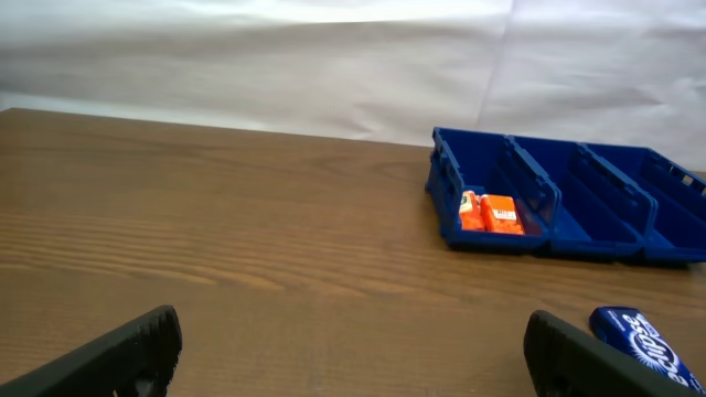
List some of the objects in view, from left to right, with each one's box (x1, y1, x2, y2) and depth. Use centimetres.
- blue plastic bin: [426, 128, 558, 251], 48.1 cm
- orange snack package: [459, 191, 485, 230], 39.3 cm
- orange snack package: [480, 194, 525, 235], 38.6 cm
- blue plastic bin: [513, 137, 654, 259], 41.0 cm
- blue plastic bin: [588, 144, 706, 261], 41.1 cm
- blue snack package: [589, 307, 706, 394], 28.0 cm

